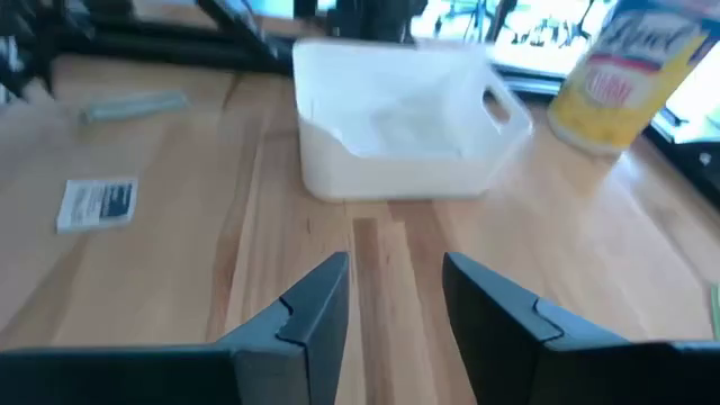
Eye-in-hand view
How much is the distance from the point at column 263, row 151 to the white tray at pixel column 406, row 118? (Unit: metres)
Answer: 0.165 metres
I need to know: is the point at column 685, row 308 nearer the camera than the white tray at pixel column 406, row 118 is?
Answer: yes
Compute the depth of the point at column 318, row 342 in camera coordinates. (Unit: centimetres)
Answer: The point at column 318, row 342 sits about 6.7 centimetres away.
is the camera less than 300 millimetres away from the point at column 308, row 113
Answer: no
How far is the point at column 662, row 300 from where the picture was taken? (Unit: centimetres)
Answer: About 30.3 centimetres from the camera.
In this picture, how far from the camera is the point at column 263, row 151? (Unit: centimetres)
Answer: Around 34.9 centimetres.
